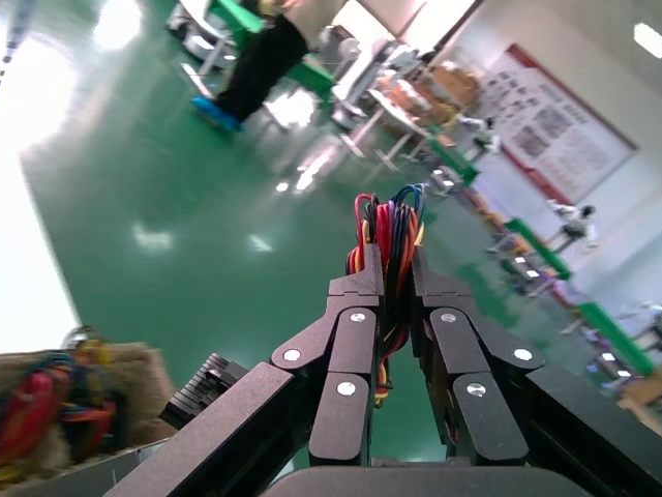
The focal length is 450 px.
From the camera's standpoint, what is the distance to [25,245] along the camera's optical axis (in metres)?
0.774

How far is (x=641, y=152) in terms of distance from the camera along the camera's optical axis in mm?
5026

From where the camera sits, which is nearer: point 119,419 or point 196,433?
point 196,433

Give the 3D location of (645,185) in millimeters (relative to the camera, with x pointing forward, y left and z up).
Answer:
(4962, -3673, 733)

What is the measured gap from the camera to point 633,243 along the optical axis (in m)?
4.993

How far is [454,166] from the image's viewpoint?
5806 millimetres

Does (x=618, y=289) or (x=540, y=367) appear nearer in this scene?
(x=540, y=367)

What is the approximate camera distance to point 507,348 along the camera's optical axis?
0.320 ft

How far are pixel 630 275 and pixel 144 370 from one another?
5844 millimetres

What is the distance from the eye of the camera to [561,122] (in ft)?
17.817

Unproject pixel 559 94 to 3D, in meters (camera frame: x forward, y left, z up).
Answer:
(5.445, -2.862, 1.929)

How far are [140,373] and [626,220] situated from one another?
591.4 centimetres

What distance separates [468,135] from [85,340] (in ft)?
20.005

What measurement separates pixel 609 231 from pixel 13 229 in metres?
5.824

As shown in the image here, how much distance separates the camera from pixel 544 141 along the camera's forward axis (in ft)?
18.143

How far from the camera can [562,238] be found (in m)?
5.335

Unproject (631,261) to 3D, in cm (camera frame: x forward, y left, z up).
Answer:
(499.9, -352.4, -15.0)

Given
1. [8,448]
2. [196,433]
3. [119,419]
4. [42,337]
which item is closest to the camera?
[196,433]

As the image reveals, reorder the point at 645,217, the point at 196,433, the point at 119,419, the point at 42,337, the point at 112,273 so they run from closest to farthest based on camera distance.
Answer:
the point at 196,433 < the point at 119,419 < the point at 42,337 < the point at 112,273 < the point at 645,217

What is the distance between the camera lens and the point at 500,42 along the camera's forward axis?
5810mm

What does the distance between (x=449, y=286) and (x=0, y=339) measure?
712mm

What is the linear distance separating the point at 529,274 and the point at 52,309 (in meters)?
5.188

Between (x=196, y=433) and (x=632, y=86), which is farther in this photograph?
(x=632, y=86)
